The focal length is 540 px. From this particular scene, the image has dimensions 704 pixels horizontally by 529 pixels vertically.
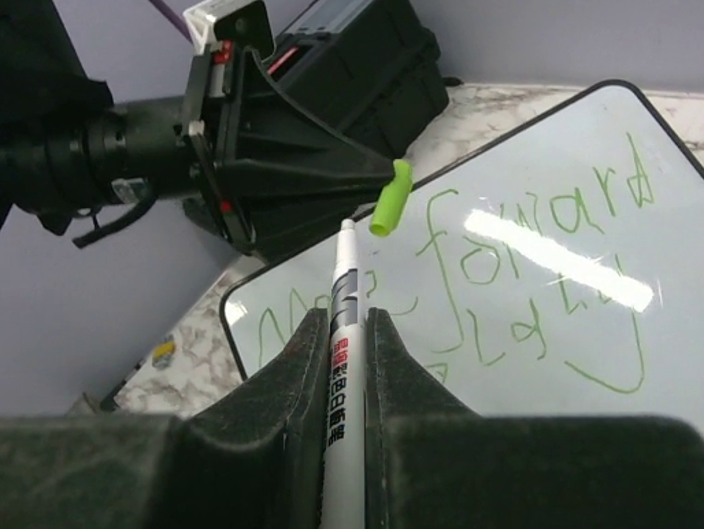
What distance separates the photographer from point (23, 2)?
0.244m

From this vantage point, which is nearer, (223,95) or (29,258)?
(223,95)

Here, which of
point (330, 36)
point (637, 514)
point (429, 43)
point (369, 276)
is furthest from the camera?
point (429, 43)

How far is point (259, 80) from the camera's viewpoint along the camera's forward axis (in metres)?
0.302

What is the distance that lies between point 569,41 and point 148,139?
602 mm

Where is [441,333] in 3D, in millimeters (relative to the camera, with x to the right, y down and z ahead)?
(73, 56, 438)

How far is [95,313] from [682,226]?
2.461 ft

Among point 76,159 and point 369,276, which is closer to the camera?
point 76,159

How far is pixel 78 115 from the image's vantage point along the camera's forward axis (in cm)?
28.4

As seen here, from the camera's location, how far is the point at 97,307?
0.797m

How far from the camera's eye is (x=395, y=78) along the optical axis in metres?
0.743

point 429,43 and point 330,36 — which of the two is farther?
point 429,43

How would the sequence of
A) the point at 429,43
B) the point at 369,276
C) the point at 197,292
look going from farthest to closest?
the point at 197,292 > the point at 429,43 > the point at 369,276

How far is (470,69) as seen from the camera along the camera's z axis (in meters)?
0.841

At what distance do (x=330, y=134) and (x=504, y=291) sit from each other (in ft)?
0.716

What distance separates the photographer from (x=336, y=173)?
269 mm

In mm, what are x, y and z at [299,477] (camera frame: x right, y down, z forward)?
(-5, 21, 55)

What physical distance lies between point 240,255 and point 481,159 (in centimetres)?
54.6

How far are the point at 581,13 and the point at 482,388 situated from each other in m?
0.491

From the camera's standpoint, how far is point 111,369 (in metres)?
0.837

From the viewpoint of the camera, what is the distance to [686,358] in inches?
15.07

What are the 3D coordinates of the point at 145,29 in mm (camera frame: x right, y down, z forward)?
(-279, -319, 727)

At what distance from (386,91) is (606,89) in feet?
1.145
